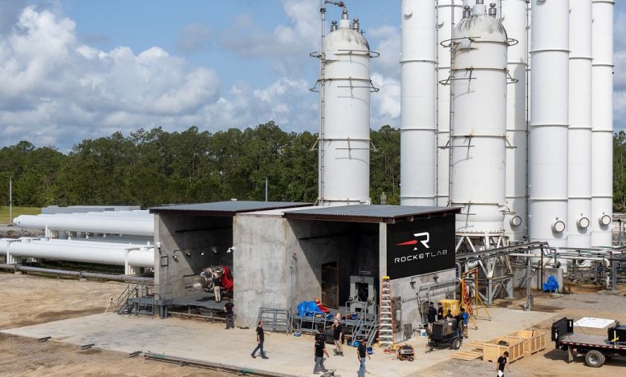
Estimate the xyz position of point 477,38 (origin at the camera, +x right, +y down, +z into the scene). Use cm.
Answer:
(931, -845, 4131)

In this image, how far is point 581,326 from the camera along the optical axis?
28656mm

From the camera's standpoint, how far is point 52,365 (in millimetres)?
25453

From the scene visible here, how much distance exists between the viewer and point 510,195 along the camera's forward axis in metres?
50.3

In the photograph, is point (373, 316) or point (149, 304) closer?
point (373, 316)

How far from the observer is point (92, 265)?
55.8 metres

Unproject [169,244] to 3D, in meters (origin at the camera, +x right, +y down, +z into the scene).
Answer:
(-6.98, 2.72, 35.66)

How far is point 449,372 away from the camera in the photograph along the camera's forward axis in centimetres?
2411

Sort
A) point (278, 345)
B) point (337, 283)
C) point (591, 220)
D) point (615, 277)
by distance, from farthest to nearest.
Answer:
point (591, 220) > point (615, 277) > point (337, 283) > point (278, 345)

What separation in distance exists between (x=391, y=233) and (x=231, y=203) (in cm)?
1183

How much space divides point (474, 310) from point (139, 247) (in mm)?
23245

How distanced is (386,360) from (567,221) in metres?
26.2

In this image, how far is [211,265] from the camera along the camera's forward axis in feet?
124

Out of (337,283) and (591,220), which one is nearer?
(337,283)

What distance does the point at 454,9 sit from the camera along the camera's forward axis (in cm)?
5356

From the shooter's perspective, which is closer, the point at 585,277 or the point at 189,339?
the point at 189,339

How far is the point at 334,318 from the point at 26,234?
59.9 metres

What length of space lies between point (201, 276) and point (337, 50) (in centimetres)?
1666

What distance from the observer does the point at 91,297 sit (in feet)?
136

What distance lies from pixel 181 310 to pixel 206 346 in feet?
25.9

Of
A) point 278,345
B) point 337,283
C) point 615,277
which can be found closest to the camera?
point 278,345

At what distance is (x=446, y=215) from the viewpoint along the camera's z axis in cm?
3269

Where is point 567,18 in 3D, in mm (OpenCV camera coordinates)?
(16032, -10680, 46062)
